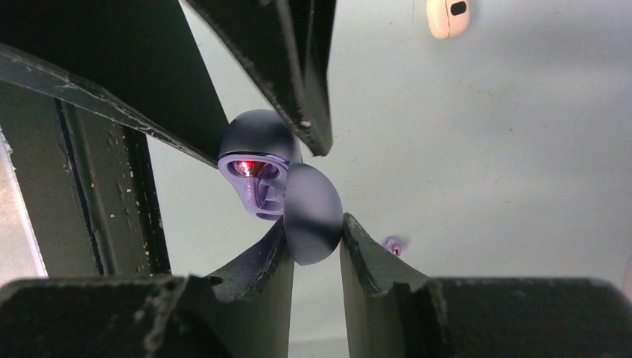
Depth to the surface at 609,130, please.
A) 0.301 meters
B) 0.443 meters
B
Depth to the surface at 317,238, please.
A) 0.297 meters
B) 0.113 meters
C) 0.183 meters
B
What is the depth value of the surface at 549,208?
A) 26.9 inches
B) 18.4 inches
B
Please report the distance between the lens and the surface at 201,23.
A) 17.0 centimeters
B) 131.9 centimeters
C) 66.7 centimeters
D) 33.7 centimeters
D
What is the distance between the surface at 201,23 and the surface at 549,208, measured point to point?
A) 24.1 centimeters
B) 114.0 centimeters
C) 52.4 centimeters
C
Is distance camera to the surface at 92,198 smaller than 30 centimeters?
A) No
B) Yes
A
